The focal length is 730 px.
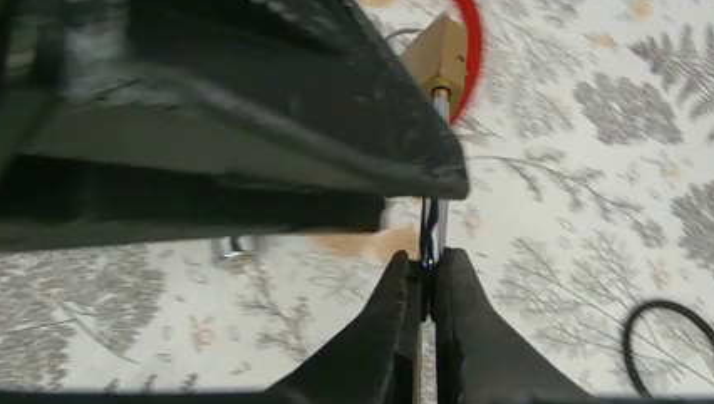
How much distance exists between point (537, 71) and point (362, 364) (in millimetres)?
400

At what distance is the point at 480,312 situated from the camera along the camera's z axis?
10.5 cm

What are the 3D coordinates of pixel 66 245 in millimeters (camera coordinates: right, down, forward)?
(-51, 8, 133)

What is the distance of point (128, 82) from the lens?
85mm

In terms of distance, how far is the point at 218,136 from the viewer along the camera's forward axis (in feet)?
0.33

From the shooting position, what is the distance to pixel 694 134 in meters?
0.45

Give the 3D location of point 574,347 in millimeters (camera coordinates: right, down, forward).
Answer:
(121, 81, 395)

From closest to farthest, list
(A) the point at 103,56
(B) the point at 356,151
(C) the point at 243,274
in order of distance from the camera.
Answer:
(A) the point at 103,56 < (B) the point at 356,151 < (C) the point at 243,274

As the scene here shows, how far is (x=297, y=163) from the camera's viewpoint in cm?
11.4

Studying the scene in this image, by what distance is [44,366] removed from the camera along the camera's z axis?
37.3cm

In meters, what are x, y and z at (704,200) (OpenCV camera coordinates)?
(0.218, -0.001, 0.434)

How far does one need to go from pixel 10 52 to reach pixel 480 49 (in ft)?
1.30

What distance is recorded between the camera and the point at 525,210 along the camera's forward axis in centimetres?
42.2

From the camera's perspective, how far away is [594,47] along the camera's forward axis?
1.532 feet

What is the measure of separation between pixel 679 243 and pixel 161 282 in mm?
298

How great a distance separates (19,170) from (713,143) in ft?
1.44

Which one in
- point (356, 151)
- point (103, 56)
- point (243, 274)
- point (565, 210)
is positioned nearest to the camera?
point (103, 56)

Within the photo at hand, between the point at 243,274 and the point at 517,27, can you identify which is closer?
the point at 243,274

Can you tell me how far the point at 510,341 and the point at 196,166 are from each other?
0.166ft

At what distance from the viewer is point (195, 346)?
1.253ft

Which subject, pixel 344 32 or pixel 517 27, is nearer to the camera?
pixel 344 32

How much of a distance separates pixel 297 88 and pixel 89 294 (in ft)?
1.00
